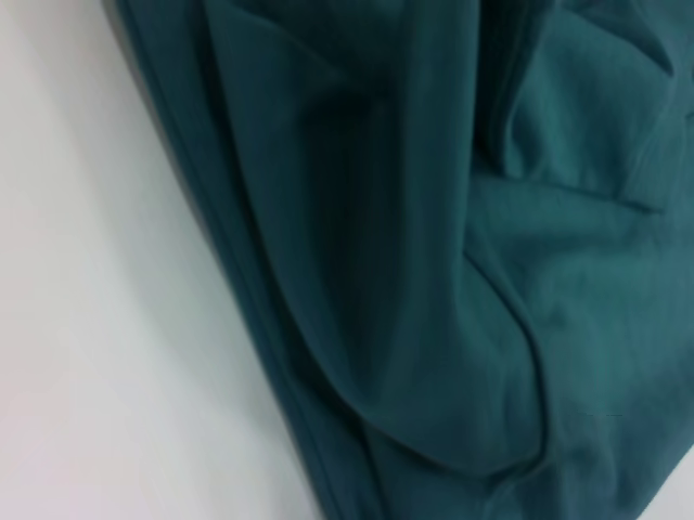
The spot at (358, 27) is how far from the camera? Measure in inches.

7.0 in

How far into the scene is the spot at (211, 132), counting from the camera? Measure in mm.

163 mm

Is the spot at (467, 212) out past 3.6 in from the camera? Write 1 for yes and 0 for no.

1

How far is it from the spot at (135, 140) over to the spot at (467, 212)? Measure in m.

0.105 m

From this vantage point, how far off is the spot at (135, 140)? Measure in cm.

15.9 cm

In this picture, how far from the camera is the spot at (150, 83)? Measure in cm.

16.0 cm

